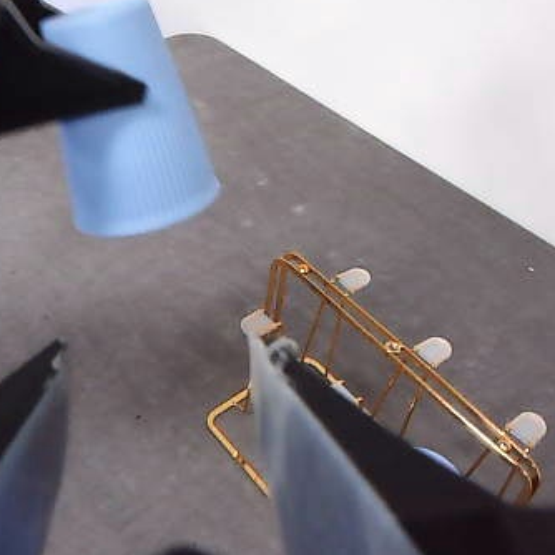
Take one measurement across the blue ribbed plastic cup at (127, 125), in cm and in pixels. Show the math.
True size ≈ 11.8 cm
Edge pixels: (98, 7), (153, 229)
Apparent size = √((153 - 98)² + (229 - 7)²) = 229 px
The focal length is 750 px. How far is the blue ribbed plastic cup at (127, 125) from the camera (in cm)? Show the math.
Distance = focal length × true size / apparent size = 750 × 11.8 / 229 = 38.6 cm
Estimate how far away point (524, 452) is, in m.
0.454
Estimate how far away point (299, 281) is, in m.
0.789
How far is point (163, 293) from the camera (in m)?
0.763
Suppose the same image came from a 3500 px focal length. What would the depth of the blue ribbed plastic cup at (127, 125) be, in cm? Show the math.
Distance = focal length × true size / apparent size = 3500 × 11.8 / 229 = 180.3 cm
